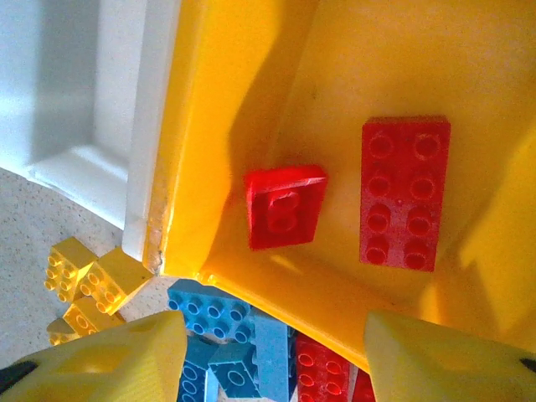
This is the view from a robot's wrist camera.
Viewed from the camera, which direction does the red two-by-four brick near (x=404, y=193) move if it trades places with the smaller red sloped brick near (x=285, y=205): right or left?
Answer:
left
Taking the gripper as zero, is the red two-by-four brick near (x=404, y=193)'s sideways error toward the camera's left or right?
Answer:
right
